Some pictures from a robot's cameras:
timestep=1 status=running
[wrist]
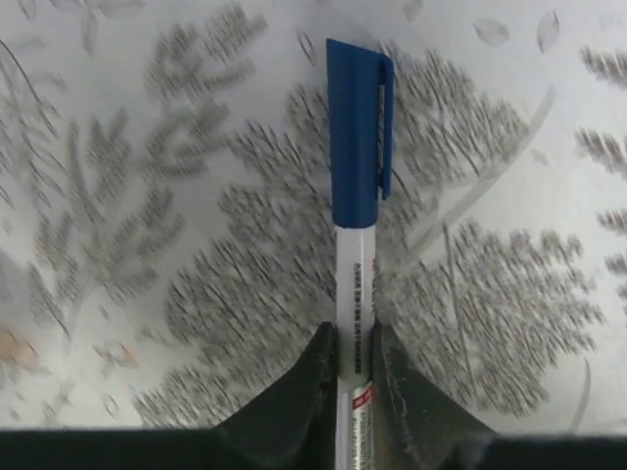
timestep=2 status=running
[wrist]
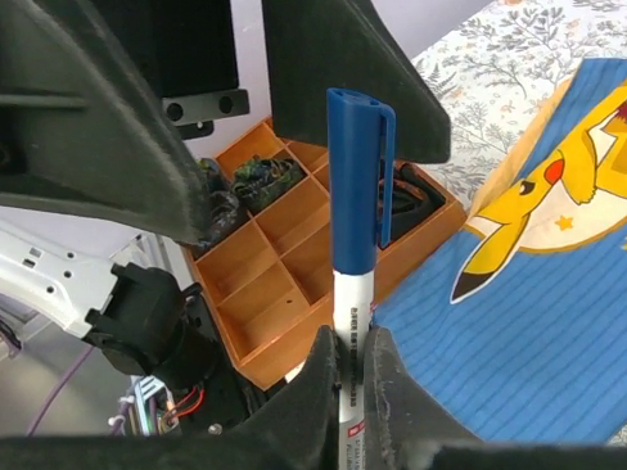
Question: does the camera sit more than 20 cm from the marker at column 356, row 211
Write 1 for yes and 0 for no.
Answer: 0

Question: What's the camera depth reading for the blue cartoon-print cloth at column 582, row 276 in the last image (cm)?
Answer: 44.2 cm.

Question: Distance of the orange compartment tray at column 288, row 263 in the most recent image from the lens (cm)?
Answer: Estimated at 58.7 cm.

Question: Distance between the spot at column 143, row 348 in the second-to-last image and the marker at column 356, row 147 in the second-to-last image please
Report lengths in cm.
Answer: Approximately 8.8 cm.

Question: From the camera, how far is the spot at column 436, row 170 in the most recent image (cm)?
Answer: It's roughly 62.2 cm from the lens.

